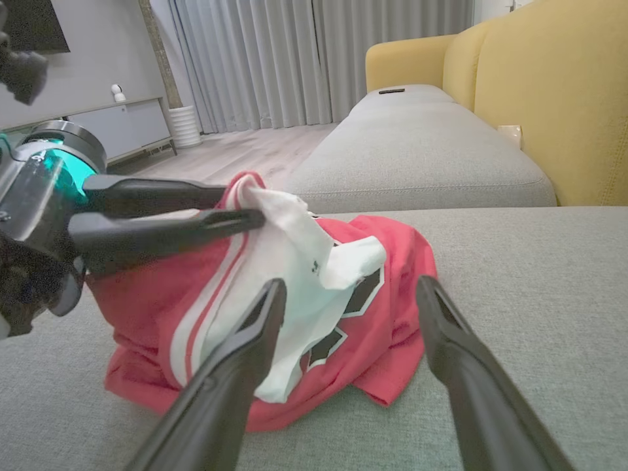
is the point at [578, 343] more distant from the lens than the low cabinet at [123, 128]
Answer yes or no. No.
